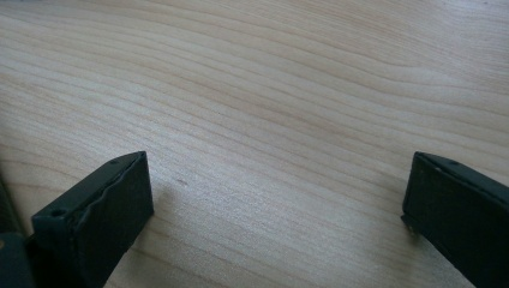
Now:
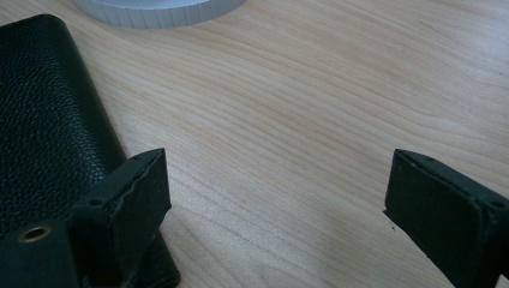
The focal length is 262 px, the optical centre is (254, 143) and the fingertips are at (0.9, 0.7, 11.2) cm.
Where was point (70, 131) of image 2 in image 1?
out of view
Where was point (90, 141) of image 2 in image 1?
out of view
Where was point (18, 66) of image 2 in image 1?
out of view
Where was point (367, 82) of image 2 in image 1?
[323, 33]
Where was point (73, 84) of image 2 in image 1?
out of view
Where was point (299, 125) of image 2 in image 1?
[237, 100]
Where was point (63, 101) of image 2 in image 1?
out of view
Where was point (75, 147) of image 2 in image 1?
out of view
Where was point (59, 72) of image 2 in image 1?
out of view
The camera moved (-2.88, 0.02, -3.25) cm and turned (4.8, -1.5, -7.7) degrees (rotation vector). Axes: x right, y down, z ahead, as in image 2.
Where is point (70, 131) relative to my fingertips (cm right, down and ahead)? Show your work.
Same point in image 1: out of view, so can't triangulate
Depth ≈ 12.2 cm
Right of the camera = (x - centre x) · depth / focal length = (70 - 254) · 12.2 / 262 = -8.6 cm
Down from the camera = (y - centre y) · depth / focal length = (131 - 143) · 12.2 / 262 = -0.6 cm
Offset = (right, down, depth) - fingertips = (-8.6, -0.6, 12.2) - (0.9, 0.7, 11.2) = (-9.5, -1.3, 1.0) cm
Would closing now pinch that exact spot? no
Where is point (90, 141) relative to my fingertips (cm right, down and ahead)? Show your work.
Same point in image 1: out of view, so can't triangulate
Depth ≈ 12.0 cm
Right of the camera = (x - centre x) · depth / focal length = (90 - 254) · 12.0 / 262 = -7.5 cm
Down from the camera = (y - centre y) · depth / focal length = (141 - 143) · 12.0 / 262 = -0.1 cm
Offset = (right, down, depth) - fingertips = (-7.5, -0.1, 12.0) - (0.9, 0.7, 11.2) = (-8.4, -0.8, 0.8) cm
Would closing now pinch that exact spot? no
